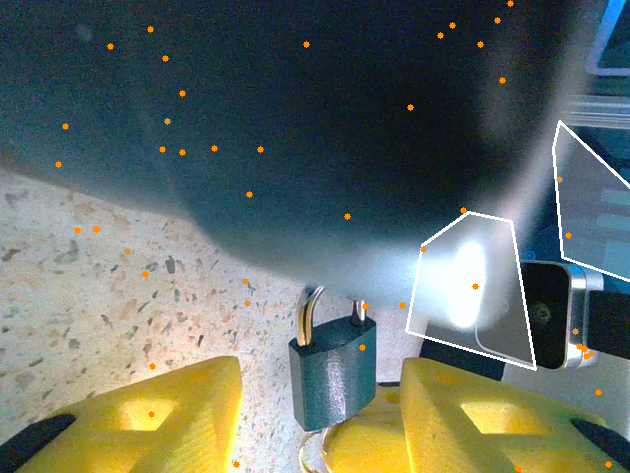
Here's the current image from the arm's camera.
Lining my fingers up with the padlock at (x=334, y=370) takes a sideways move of 0.4 centimeters right.
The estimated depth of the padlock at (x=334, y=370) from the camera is 9.9 centimeters.
